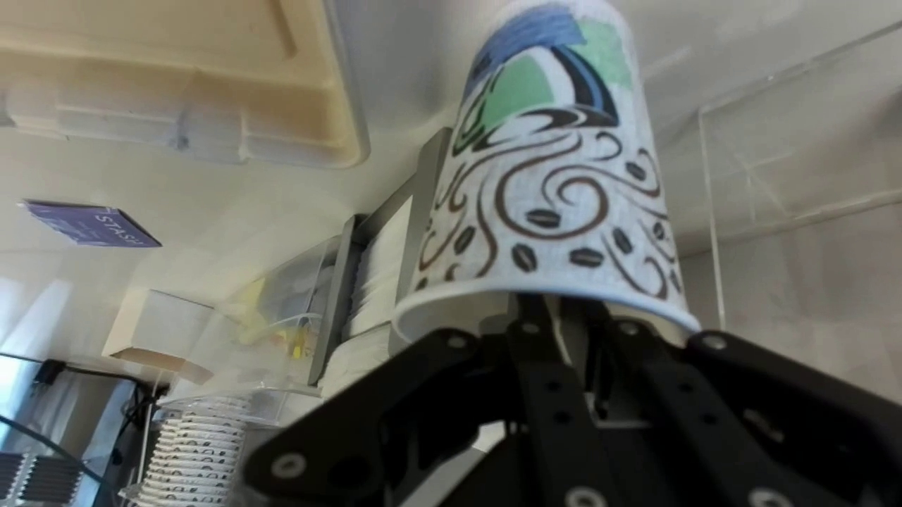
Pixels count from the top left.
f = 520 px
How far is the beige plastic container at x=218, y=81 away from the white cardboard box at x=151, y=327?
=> ~43.0 cm
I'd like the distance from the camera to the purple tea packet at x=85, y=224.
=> ~40.3 cm
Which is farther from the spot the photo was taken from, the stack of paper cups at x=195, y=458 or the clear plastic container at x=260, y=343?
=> the stack of paper cups
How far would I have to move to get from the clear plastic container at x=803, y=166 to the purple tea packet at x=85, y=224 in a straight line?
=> ~47.9 cm
